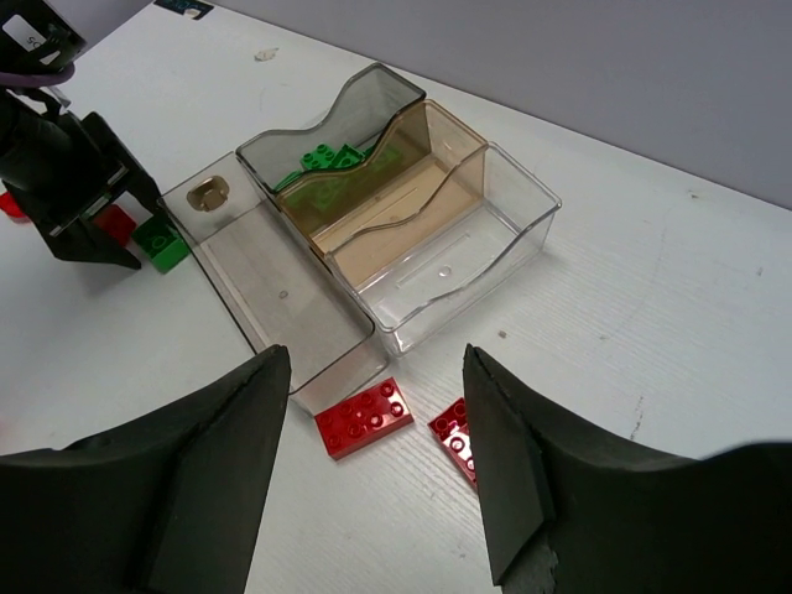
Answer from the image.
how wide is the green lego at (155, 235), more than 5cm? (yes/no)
no
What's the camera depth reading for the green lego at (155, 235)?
45.5cm
